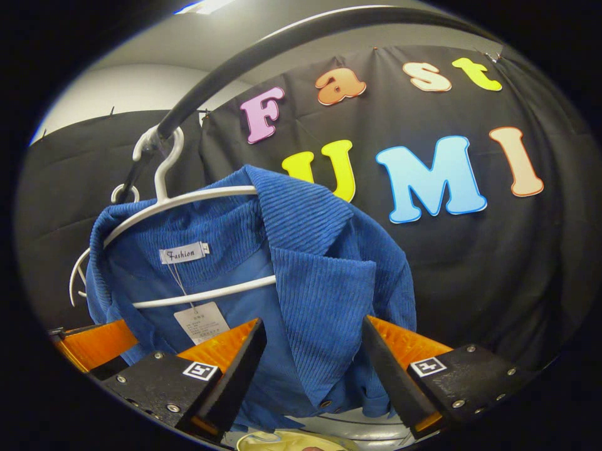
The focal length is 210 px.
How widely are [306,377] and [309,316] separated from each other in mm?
91

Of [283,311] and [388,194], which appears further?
[388,194]

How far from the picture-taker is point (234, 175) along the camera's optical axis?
16.2 centimetres

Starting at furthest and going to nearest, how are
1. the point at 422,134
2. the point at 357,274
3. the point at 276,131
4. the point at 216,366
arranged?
the point at 276,131 → the point at 422,134 → the point at 357,274 → the point at 216,366

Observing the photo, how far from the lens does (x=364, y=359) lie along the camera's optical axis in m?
0.155

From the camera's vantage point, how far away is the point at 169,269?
152 millimetres

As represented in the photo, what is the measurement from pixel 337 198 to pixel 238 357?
5.73 inches

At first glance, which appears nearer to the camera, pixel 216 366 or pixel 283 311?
pixel 216 366

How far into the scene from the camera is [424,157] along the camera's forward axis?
21.82 inches

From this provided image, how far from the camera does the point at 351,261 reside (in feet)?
0.449

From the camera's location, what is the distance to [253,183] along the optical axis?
151 mm

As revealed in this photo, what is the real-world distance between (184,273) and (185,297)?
2.6cm

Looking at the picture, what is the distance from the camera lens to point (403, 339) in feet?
0.304

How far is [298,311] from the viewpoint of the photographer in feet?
0.466

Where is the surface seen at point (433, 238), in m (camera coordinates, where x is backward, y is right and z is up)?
(-0.567, 0.442, -0.047)

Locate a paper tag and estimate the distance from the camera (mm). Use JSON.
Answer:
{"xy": [200, 323], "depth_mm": 161}

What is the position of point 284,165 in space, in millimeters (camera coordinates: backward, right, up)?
(-853, -76, 304)

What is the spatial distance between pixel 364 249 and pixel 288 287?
0.072 metres
